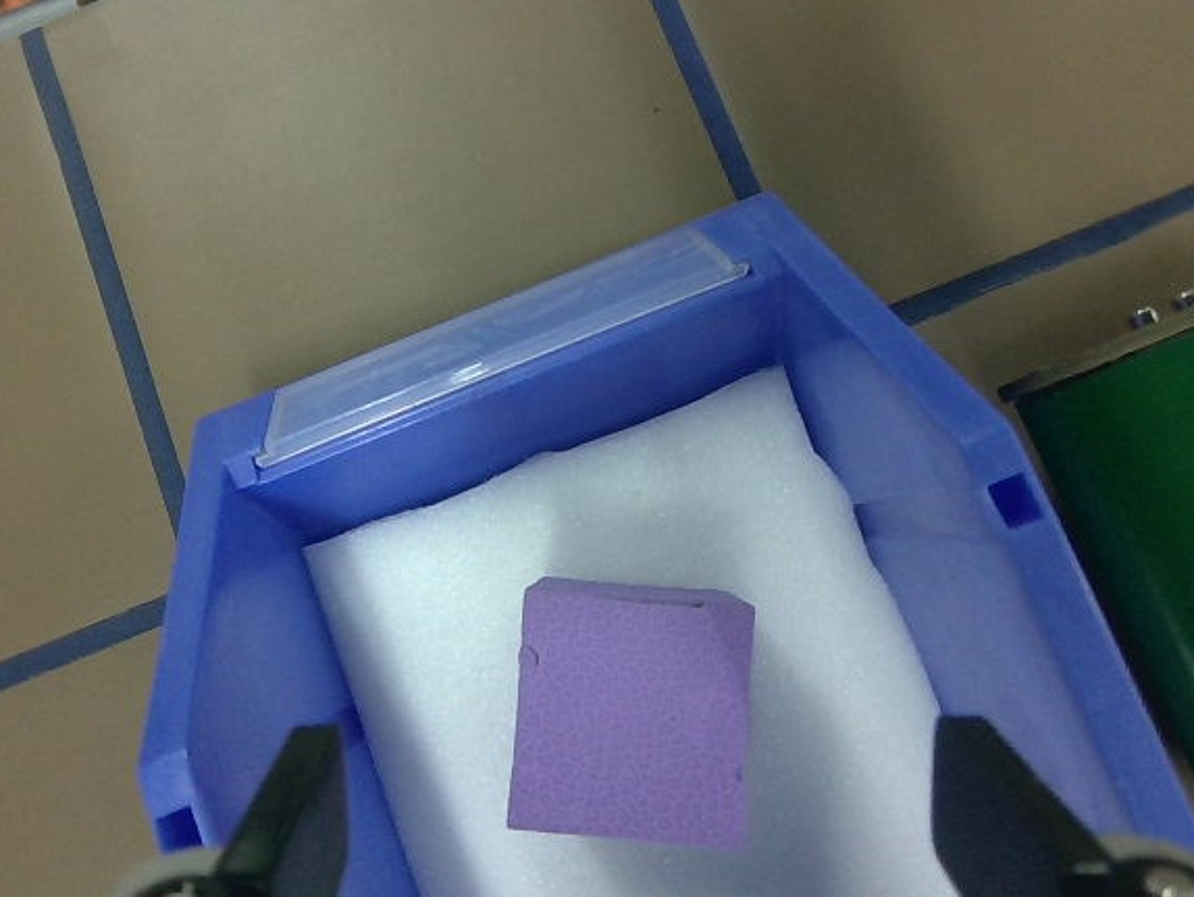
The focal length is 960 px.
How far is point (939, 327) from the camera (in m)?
0.326
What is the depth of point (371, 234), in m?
0.345
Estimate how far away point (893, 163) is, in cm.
33.5
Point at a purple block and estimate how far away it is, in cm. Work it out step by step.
Location: (631, 735)
Endpoints: (518, 704), (750, 721)
Span in the image = sqrt((750 - 518)^2 + (721 - 704)^2) = 233 px
Actual span ≈ 5.7 cm
Depth = focal length * actual span / span in the image = 960 * 5.7 / 233 = 23.5 cm
